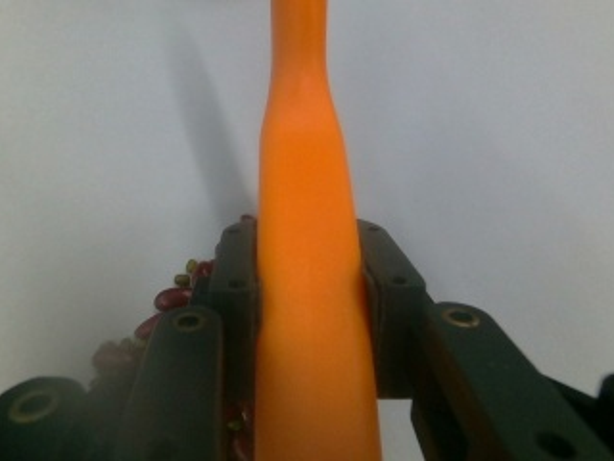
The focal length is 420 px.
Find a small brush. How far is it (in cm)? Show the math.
Position in the image: (304, 239)
Opposite edges: (258, 230), (357, 230)
Apparent size = 357 − 258 = 99 px
Actual size ≈ 2.2 cm
Depth = focal length × actual size / apparent size = 420 × 2.2 / 99 = 9.3 cm
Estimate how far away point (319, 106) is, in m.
0.104
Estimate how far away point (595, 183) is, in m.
0.189
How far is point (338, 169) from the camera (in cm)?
9.7
